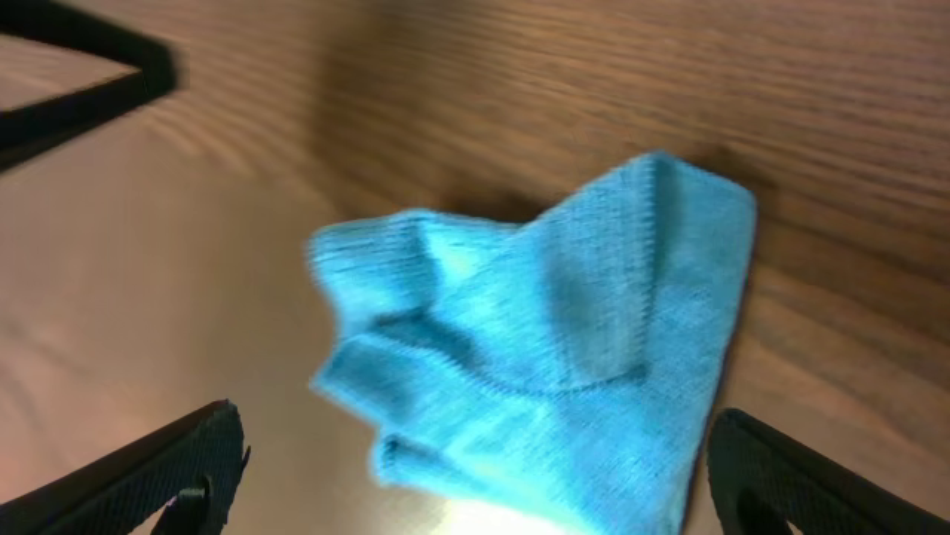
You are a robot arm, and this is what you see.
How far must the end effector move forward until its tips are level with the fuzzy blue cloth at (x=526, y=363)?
~7.5 cm.
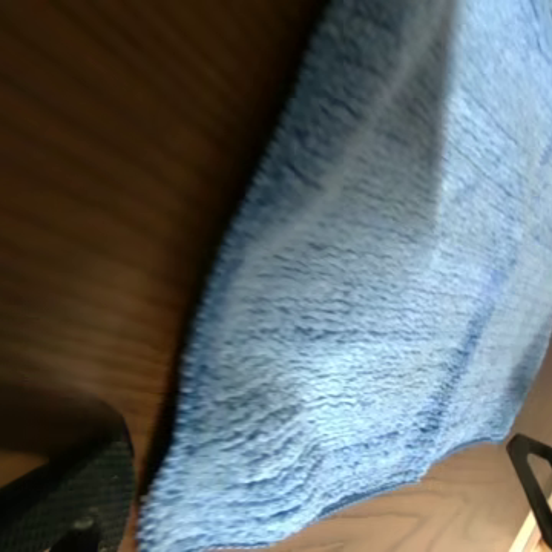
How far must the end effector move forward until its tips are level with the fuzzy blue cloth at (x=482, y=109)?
~8.9 cm.
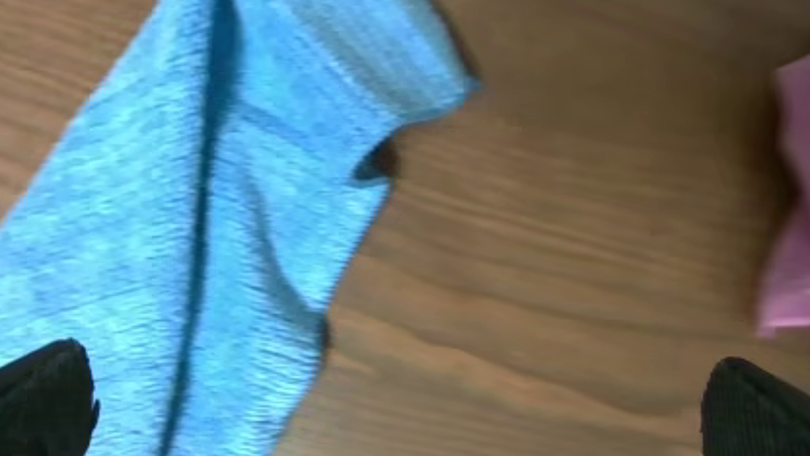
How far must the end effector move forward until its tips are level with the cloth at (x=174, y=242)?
~15.5 cm.
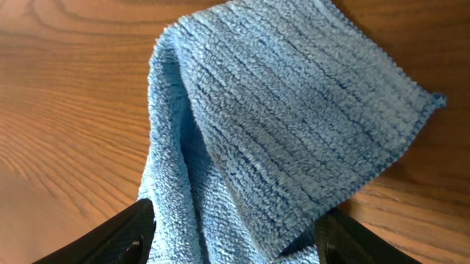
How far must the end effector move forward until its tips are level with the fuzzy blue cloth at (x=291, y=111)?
~2.8 cm.
